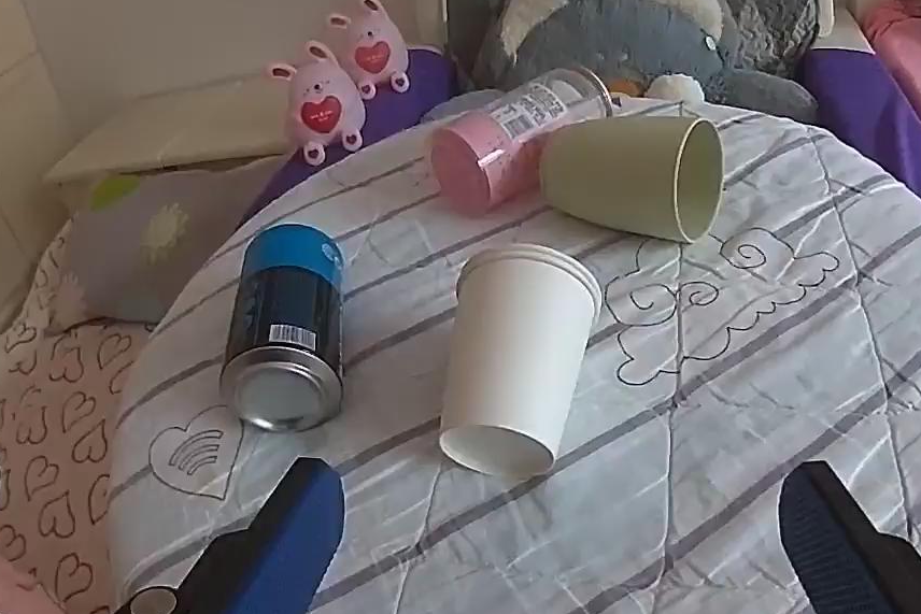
Which way does the green cup near (651,174) have to go in the picture to reach the white paper cup near (525,300)? Up or down?

down

depth check: moving the green cup near (651,174) to the grey plush, does it go closer to the camera or farther from it?

farther

Relative to the white paper cup near (525,300), how far left/right, up/down and forward/back is the grey plush near (633,38), using the camera's directions? Measure in cm. Round it.

13 right, then 41 up, then 67 forward

Does the green cup near (651,174) measure wider than 4.7 centimeters? Write 1 for yes and 0 for no.

1

